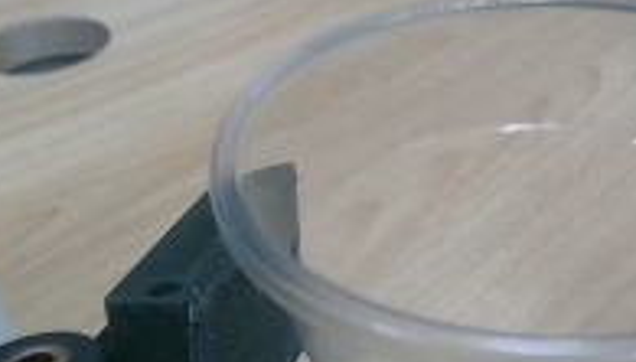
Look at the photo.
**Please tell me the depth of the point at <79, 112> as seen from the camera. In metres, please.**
0.267 m

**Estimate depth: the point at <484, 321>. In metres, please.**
0.170 m

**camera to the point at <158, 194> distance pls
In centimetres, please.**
22.6 cm

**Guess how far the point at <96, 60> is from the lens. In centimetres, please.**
29.7 cm

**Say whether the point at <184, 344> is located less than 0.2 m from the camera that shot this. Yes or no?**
yes

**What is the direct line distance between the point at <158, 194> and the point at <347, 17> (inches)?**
5.2 in

